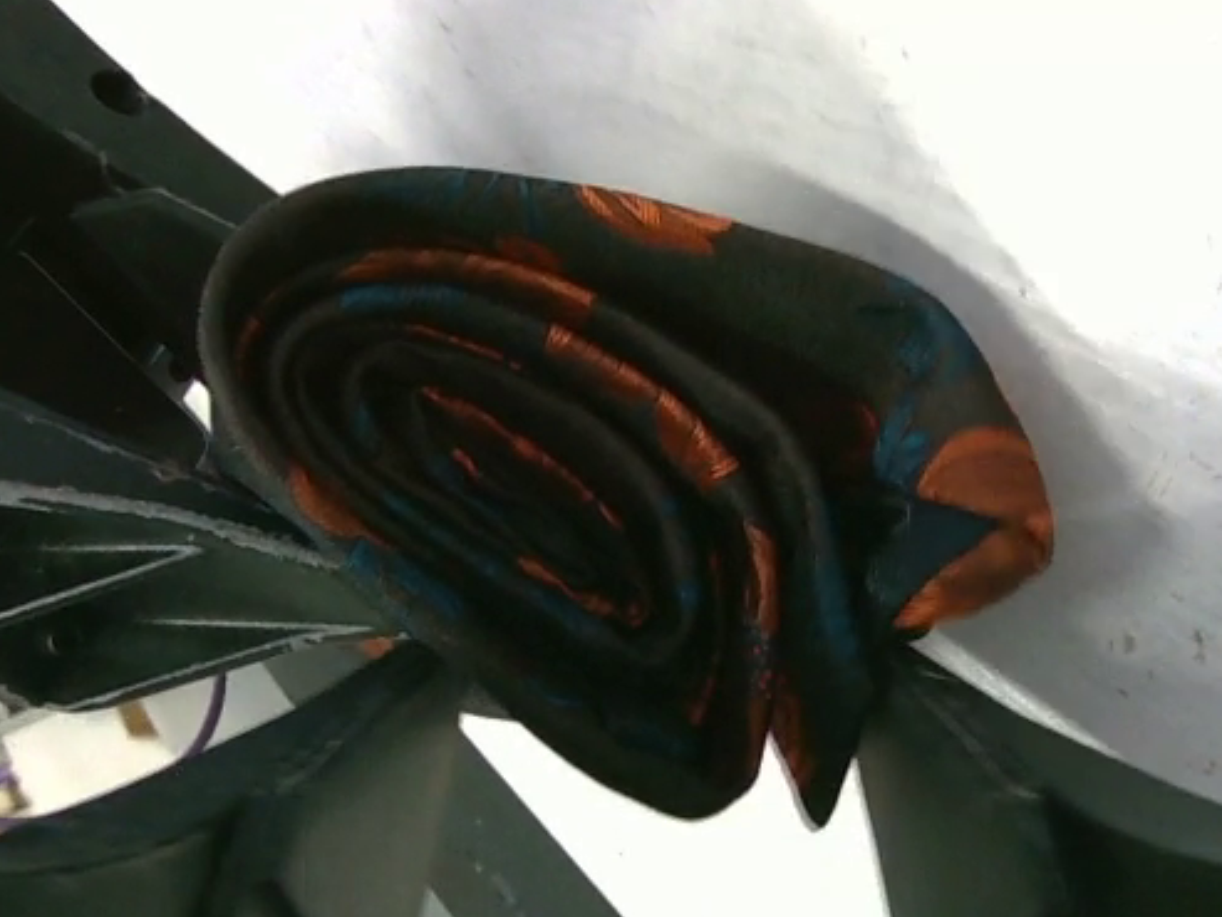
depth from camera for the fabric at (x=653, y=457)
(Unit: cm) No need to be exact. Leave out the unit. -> 13
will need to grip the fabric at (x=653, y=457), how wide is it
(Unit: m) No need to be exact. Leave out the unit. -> 0.09
